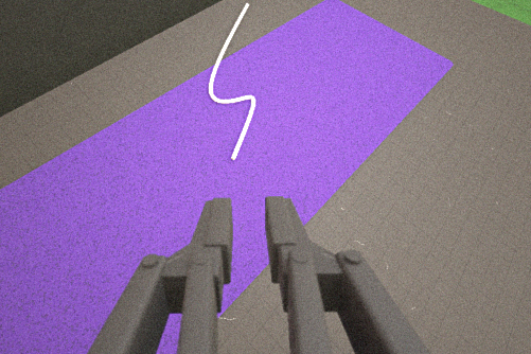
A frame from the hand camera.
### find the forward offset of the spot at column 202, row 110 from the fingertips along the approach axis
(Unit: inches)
10.2 inches

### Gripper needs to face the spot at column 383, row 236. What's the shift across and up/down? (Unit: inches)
right: 6.0 inches; down: 4.9 inches

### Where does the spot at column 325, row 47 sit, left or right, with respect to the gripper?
right

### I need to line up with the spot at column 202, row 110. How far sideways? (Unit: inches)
left: 2.2 inches

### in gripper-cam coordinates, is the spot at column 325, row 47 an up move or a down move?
up

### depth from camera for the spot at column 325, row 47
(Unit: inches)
17.5 inches

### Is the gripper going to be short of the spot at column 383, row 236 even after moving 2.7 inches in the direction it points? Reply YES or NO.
YES

